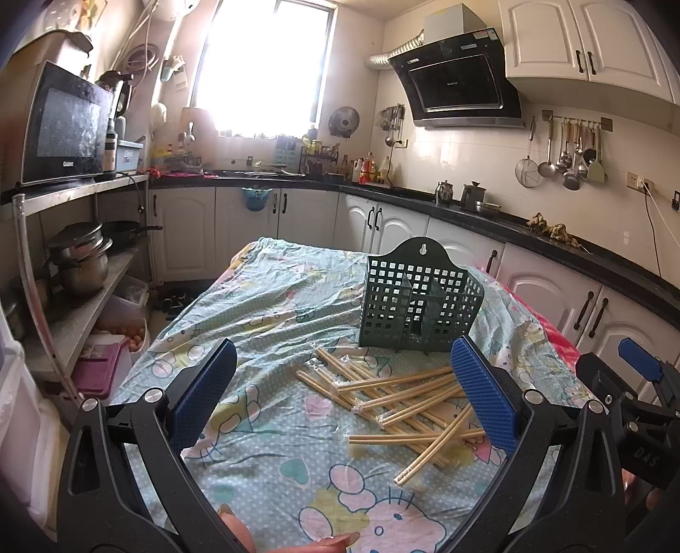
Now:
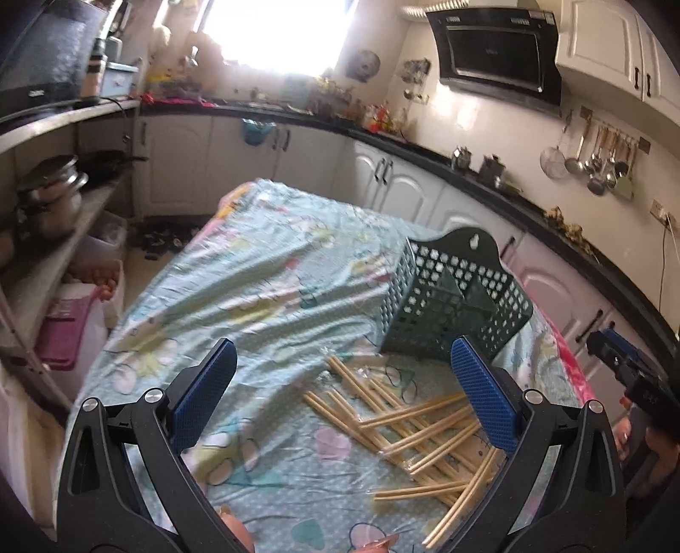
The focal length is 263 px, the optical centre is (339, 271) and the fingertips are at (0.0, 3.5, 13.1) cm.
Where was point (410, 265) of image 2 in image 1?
[373, 277]
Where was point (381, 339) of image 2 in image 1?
[359, 336]
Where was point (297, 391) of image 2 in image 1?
[291, 371]
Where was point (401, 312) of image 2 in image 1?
[370, 313]
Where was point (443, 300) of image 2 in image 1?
[406, 301]
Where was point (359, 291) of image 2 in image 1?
[345, 308]
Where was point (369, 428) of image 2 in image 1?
[346, 391]
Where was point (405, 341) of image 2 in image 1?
[379, 336]
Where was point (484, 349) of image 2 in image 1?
[452, 335]
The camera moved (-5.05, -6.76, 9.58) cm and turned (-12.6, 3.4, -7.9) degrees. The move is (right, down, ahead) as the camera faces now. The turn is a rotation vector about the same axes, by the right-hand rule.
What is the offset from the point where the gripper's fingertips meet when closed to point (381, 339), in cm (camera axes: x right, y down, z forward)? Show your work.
Match in image 1: (359, 336)
Lens distortion: small
Corrected for the turn = (359, 336) rotated by (12.6, -3.4, 7.9) degrees = (338, 278)
Parallax in y = 278 − 339 = -61 px
Pixels from centre = 278 − 271 = 7 px
Depth = (focal length × move down − pixels from centre × move ahead) / parallax = (263 × (-6.76) − 7 × 9.58) / (-61) = (-1777.88 − 67.06) / (-61) = -1844.94 / (-61) = 30.2 cm
Right of the camera ≈ 5.0 cm
Down from the camera ≈ 8.1 cm
From the fingertips = (right, down, depth) − fingertips = (5.0, 8.1, 30.2) − (0.0, 3.5, 13.1) = (5.0, 4.6, 17.1) cm
Between the fingers? no
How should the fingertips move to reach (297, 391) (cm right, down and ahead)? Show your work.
Match in image 1: (291, 371)
Lens distortion: small
Corrected for the turn = (291, 371) rotated by (12.6, -3.4, 7.9) degrees = (269, 302)
Parallax in y = 302 − 391 = -89 px
Pixels from centre = 302 − 271 = 31 px
Depth = (focal length × move down − pixels from centre × move ahead) / parallax = (263 × (-6.76) − 31 × 9.58) / (-89) = (-1777.88 − 296.98) / (-89) = -2074.86 / (-89) = 23.3 cm
Right of the camera ≈ -4.1 cm
Down from the camera ≈ 11.7 cm
From the fingertips = (right, down, depth) − fingertips = (-4.1, 11.7, 23.3) − (0.0, 3.5, 13.1) = (-4.1, 8.2, 10.2) cm
Between the fingers? no
